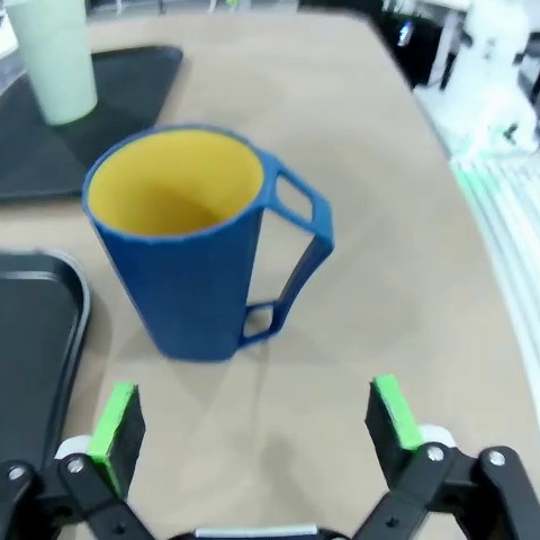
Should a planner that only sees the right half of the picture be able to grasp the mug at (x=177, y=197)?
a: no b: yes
a

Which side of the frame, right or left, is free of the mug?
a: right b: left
a

